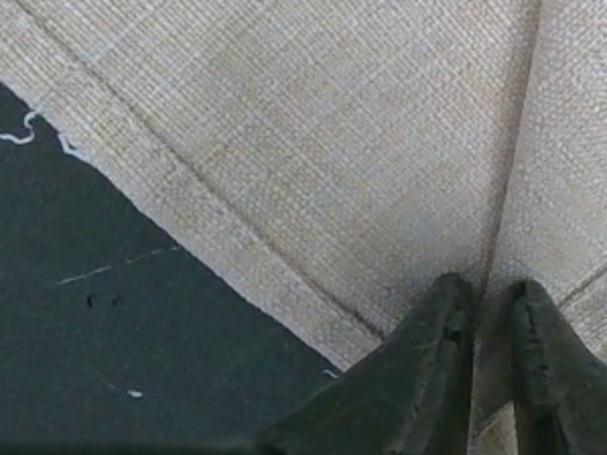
<question>For this image, determine the depth of pixel (382, 224).</question>
<answer>Roughly 14.2 centimeters.</answer>
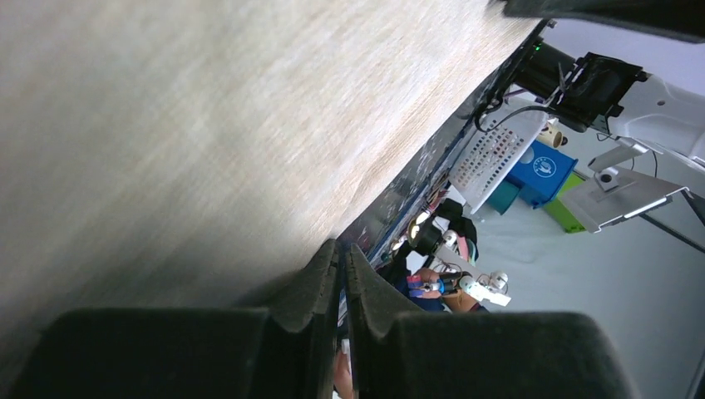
<question>For this image, determine the depth of pixel (537, 163).</question>
<answer>Roughly 266.1 centimeters.</answer>
